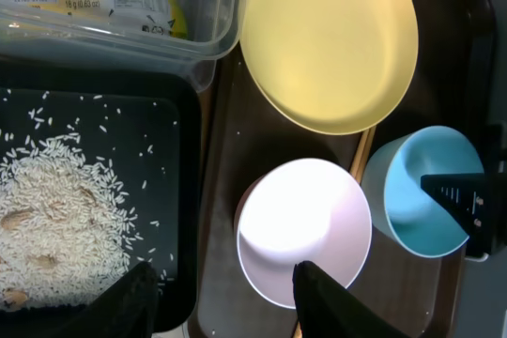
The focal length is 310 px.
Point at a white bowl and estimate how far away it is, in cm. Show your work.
Location: (302, 215)
Opposite edges: (239, 256), (367, 204)
Size in the image = sqrt((367 - 239)**2 + (256 - 204)**2) = 138 px
True size ~ 12.1 cm
Depth = focal length * true size / size in the image = 310 * 12.1 / 138 = 27.2 cm
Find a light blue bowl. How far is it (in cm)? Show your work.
Location: (437, 150)
Opposite edges: (406, 248), (433, 127)
Size in the image = sqrt((433 - 406)**2 + (248 - 127)**2) = 124 px
True size ~ 11.6 cm
Depth = focal length * true size / size in the image = 310 * 11.6 / 124 = 29.0 cm
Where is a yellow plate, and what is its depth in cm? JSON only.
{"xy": [330, 48], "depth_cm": 29.0}
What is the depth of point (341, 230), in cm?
27.9
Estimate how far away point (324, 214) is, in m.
0.285
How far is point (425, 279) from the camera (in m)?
0.336
